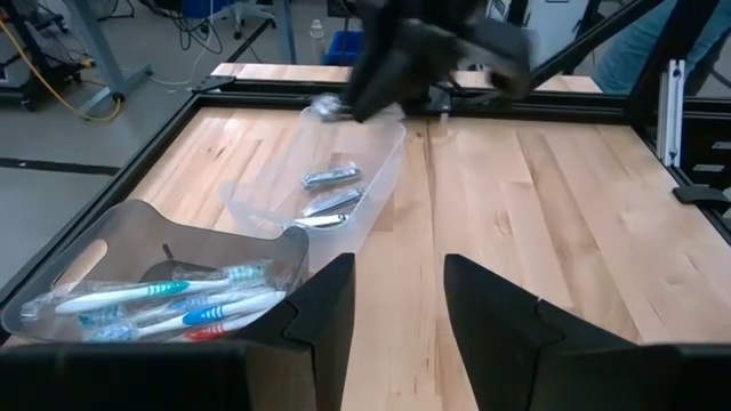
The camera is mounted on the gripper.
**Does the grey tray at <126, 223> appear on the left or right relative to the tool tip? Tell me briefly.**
For the grey tray at <126, 223>, it's left.

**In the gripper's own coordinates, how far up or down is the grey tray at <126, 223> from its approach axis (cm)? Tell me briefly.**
Go 7 centimeters down.

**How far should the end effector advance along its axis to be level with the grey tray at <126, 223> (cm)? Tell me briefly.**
22 centimeters along the approach axis.

